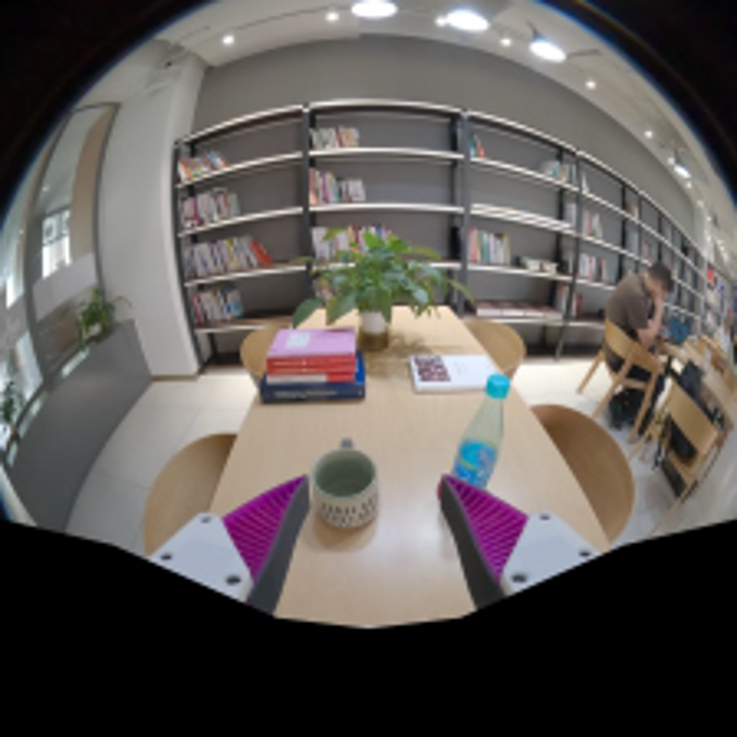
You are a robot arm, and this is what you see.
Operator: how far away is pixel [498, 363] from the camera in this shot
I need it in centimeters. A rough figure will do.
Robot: around 114 cm
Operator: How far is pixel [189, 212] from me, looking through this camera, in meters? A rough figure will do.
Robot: around 1.65 m
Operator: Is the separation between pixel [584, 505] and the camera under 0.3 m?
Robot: no
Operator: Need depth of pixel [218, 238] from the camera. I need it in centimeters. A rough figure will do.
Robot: around 195 cm
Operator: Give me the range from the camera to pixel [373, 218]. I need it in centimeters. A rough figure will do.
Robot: around 199 cm
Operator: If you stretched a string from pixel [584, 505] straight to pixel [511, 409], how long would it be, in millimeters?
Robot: around 311 mm
